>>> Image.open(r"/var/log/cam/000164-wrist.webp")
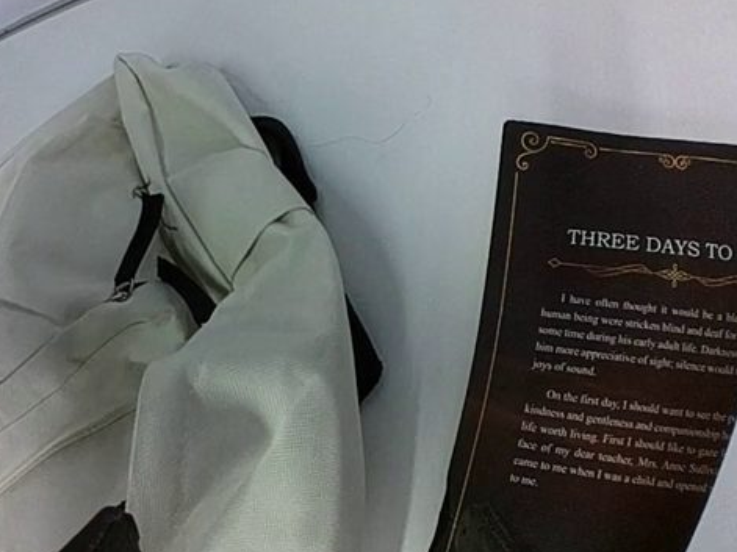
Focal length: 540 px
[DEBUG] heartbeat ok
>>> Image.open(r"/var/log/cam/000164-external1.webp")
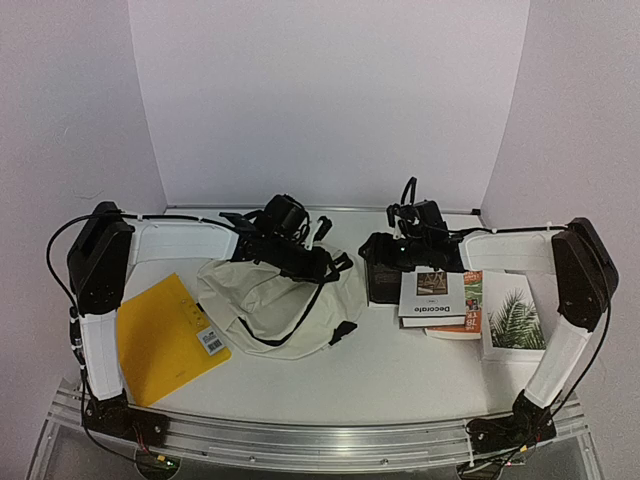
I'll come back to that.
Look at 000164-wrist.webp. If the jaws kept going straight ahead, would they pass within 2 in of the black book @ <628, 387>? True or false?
false
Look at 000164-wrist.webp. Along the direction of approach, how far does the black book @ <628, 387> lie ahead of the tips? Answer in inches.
2.6
